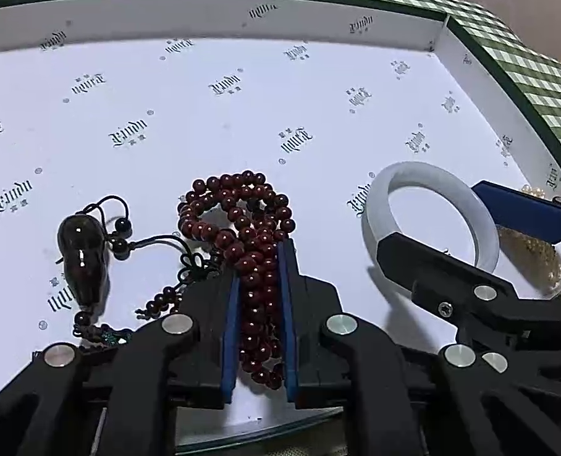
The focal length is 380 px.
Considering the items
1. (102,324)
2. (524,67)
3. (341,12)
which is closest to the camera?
(102,324)

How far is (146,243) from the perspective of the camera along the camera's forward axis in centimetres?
13.3

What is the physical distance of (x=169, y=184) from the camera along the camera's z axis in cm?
14.7

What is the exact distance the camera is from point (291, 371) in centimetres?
7.2

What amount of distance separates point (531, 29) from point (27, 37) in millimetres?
1761

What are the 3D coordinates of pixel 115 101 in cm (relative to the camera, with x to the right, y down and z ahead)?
(-7.9, -5.8, 16.2)

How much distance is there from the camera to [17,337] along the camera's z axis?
102 millimetres

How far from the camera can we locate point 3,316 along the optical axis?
10.3 centimetres

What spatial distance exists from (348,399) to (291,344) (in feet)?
0.055

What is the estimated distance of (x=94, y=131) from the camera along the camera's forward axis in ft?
0.493

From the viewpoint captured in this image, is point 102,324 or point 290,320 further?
point 102,324

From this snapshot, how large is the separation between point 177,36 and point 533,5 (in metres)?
1.654

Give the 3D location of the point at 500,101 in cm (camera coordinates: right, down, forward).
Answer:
(15.1, -7.9, 21.7)

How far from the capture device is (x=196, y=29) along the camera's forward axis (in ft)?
0.647

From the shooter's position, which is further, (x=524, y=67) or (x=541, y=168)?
(x=524, y=67)

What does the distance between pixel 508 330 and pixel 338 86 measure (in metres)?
0.165

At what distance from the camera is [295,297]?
9.0 centimetres

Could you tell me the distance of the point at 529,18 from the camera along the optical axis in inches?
46.18

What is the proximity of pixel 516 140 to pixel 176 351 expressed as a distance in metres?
0.237

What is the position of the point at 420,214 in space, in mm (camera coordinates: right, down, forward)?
(66, -5, 171)

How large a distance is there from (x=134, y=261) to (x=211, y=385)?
7.5 centimetres

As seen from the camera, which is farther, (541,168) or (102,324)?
(541,168)

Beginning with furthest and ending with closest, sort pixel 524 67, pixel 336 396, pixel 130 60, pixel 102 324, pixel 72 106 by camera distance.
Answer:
pixel 524 67 > pixel 130 60 > pixel 72 106 > pixel 102 324 > pixel 336 396
